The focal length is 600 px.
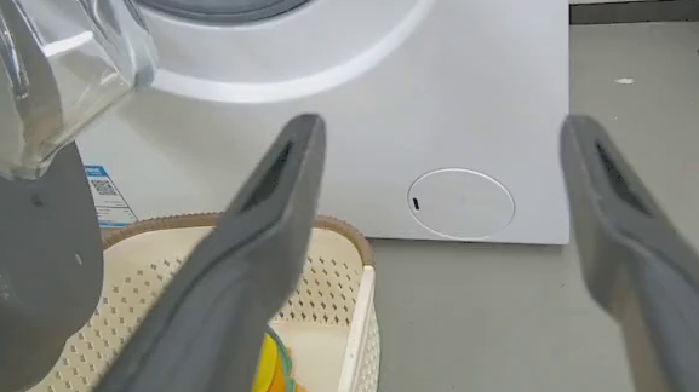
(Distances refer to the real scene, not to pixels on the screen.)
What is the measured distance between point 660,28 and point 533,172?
55.1 centimetres

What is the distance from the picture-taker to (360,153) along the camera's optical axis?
1.983 feet

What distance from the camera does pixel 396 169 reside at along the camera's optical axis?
0.610 metres

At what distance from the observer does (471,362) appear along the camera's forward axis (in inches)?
23.77

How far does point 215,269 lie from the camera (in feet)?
0.269

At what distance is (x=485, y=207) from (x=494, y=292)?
0.324ft

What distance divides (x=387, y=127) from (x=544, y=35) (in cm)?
18.0

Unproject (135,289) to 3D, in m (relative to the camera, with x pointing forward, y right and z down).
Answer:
(0.651, -0.213, 0.090)

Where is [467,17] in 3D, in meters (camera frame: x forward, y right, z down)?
(0.460, 0.094, -0.145)

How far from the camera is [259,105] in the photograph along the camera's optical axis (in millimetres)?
592

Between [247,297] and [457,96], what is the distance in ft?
1.522

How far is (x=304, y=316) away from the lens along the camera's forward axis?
658 millimetres

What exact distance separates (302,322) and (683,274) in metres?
0.608

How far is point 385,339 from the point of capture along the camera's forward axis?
2.114ft

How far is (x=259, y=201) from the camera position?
3.72 inches

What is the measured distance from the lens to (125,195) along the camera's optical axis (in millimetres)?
762

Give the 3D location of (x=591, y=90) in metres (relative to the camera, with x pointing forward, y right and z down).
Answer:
(0.849, 0.365, -0.158)

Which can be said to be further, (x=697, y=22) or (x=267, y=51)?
(x=697, y=22)

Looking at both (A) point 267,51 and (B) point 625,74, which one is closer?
(A) point 267,51

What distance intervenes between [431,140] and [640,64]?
0.499 m
